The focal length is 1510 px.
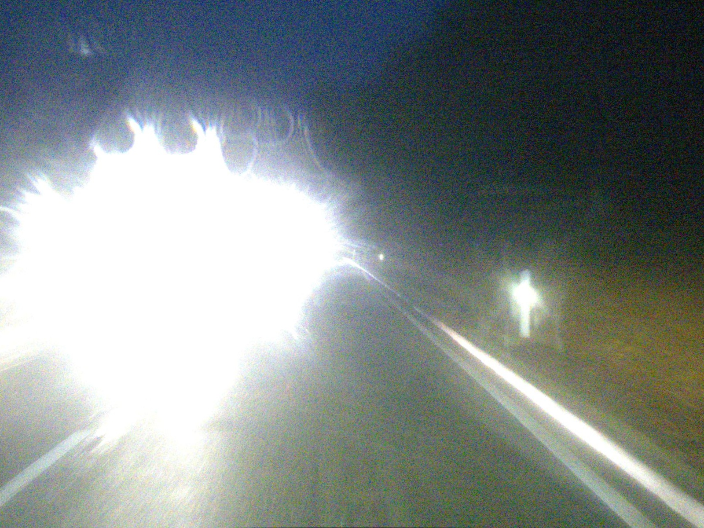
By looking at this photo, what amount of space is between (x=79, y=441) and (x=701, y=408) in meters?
5.03

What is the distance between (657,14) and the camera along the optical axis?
28659 mm

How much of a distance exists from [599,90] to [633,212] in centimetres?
830

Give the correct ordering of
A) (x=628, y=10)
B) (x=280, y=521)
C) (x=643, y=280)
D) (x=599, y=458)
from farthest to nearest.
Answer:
1. (x=628, y=10)
2. (x=643, y=280)
3. (x=599, y=458)
4. (x=280, y=521)

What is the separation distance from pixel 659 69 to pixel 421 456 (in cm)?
1950

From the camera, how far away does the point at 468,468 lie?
10.2 metres

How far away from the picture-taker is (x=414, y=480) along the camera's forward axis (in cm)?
963

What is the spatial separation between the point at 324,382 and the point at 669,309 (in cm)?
402

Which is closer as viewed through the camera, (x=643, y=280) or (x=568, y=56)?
(x=643, y=280)

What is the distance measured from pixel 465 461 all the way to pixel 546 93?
120 feet

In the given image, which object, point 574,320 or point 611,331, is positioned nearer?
point 611,331

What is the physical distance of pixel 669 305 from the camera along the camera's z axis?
17306mm

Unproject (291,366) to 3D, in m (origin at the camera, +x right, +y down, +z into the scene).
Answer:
(-0.72, 1.21, 17.89)

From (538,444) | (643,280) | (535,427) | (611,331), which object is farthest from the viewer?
(643,280)

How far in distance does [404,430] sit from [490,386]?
3953 mm

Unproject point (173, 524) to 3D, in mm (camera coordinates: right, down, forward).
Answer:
(-953, 1380, 8055)

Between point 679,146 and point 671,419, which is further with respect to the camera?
point 679,146

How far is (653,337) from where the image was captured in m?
16.3

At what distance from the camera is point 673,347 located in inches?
595

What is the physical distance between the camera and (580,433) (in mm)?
12212

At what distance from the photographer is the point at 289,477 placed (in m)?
9.78

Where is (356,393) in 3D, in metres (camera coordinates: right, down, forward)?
(0.04, 1.28, 14.94)

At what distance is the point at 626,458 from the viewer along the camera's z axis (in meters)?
10.2
